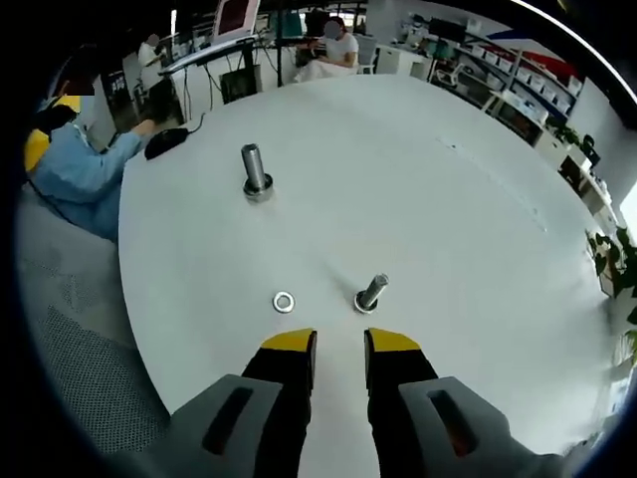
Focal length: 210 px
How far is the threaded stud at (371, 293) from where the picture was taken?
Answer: 13.8 centimetres
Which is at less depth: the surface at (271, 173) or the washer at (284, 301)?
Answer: The washer at (284, 301)
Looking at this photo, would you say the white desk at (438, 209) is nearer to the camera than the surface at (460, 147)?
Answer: Yes
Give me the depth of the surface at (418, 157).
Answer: 31.1 centimetres
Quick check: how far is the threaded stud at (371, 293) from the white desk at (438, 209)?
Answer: 17.1 centimetres
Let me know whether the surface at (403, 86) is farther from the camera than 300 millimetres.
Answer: Yes
